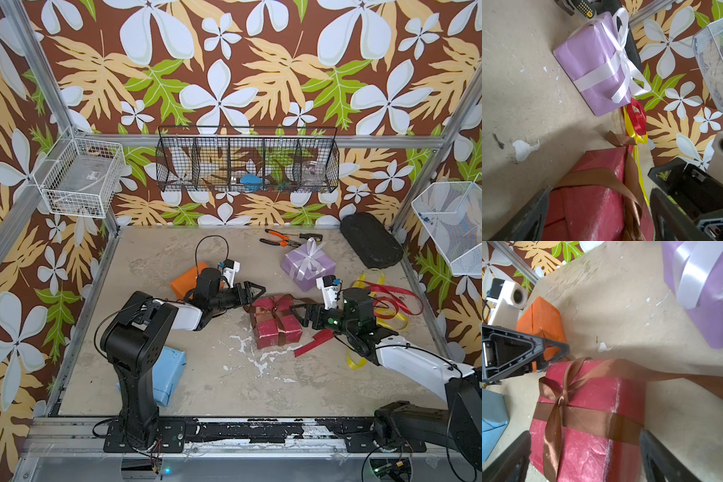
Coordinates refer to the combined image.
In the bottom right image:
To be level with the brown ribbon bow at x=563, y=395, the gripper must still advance 6.7 cm.
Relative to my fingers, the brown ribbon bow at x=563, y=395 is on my left.
